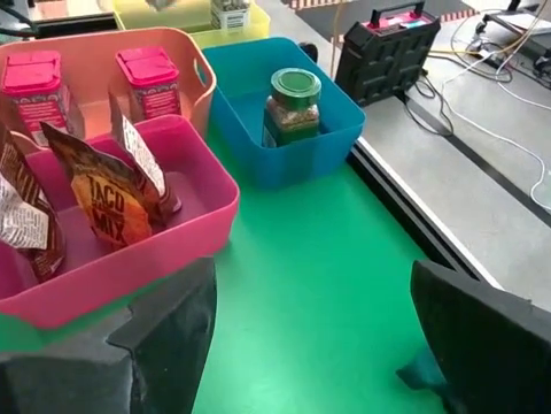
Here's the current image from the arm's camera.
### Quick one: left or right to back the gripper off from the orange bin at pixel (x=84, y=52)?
right

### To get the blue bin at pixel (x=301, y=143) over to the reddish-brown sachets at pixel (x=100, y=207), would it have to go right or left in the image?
left

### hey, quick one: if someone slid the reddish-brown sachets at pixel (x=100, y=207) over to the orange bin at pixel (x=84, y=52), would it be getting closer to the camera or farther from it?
farther

